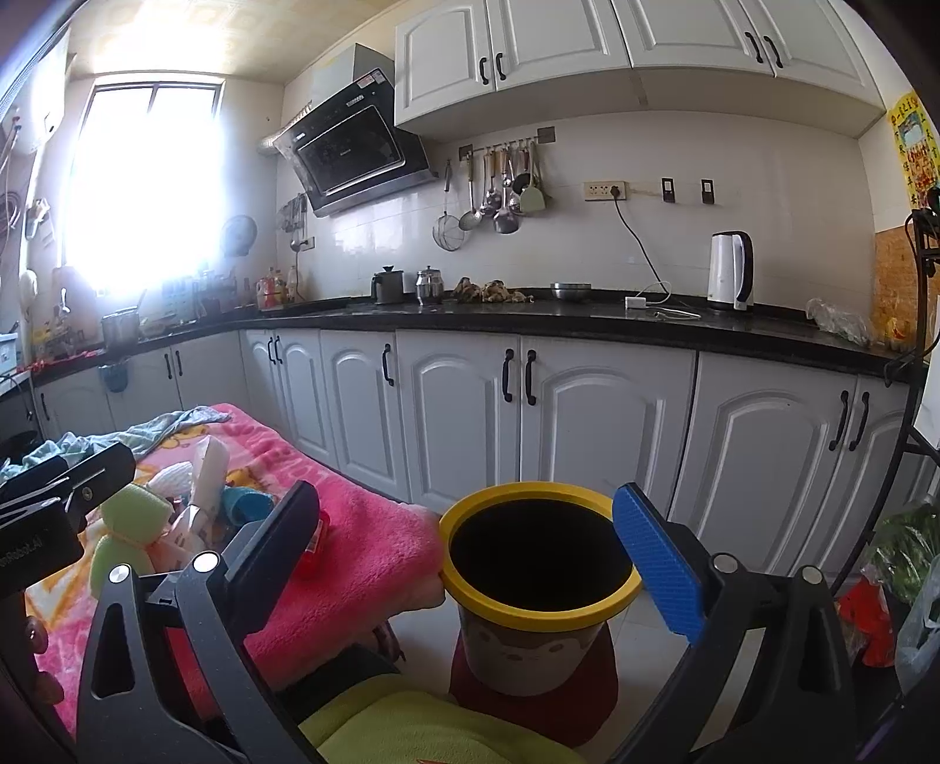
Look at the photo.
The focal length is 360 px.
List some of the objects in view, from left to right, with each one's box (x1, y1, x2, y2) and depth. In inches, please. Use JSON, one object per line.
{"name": "pink fleece blanket", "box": [26, 404, 444, 732], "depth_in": 12.8}
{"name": "silver metal teapot", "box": [416, 265, 444, 306], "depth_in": 51.4}
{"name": "wire mesh strainer", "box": [432, 159, 465, 252], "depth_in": 57.3}
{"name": "yellow-rimmed trash bin", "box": [440, 482, 642, 696], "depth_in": 21.6}
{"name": "metal bowl", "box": [550, 283, 592, 302], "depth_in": 43.9}
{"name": "white electric kettle", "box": [708, 231, 754, 311], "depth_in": 30.3}

